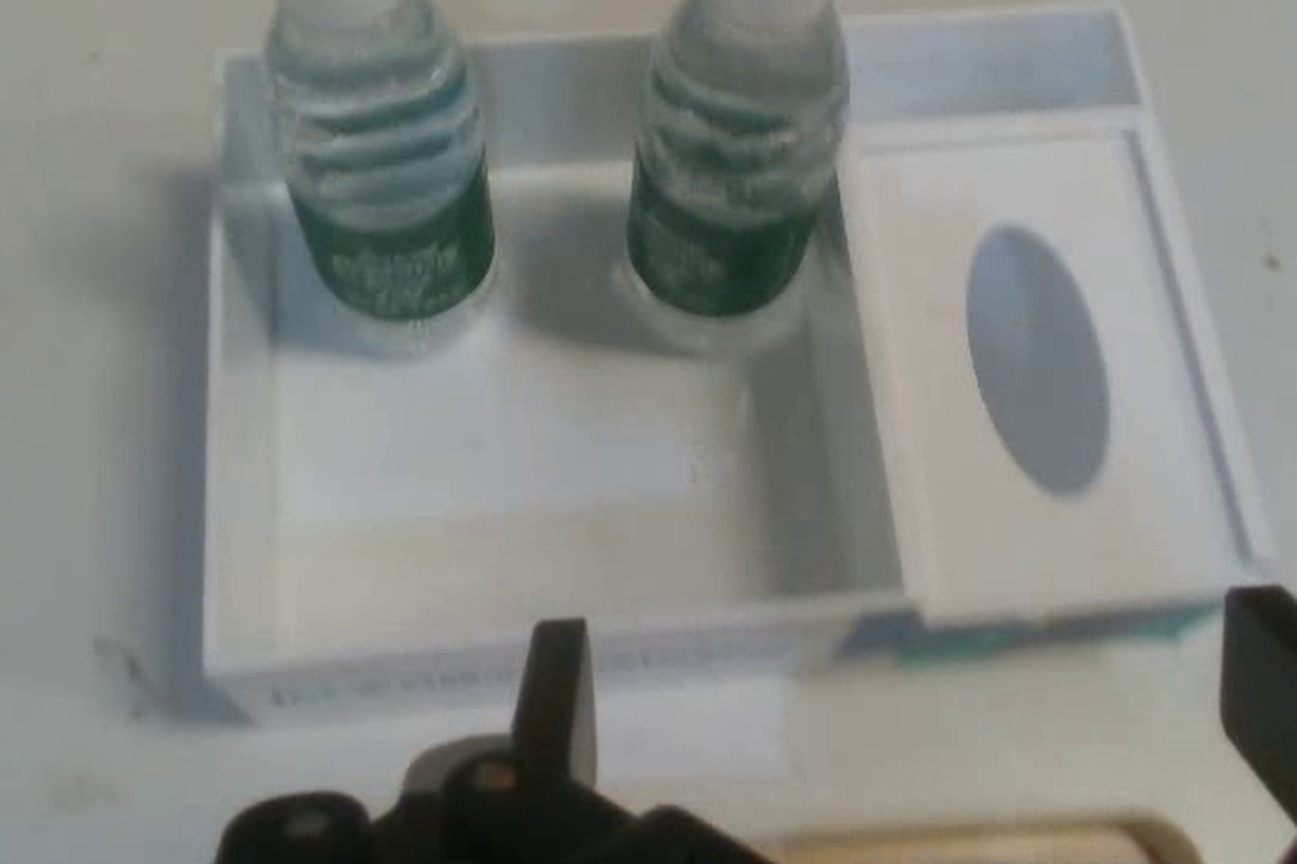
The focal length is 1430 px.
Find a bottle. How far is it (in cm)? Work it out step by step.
Position in the image: (370, 81)
Edges: (276, 137), (476, 97)
Size in pixels = √((476 - 276)² + (137 - 97)²) = 204 px
Physical size ≈ 5.6 cm
Distance = focal length · physical size / size in pixels = 1430 · 5.6 / 204 = 39.3 cm
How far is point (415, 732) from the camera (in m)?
0.45
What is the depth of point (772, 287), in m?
0.47
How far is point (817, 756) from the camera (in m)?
0.46
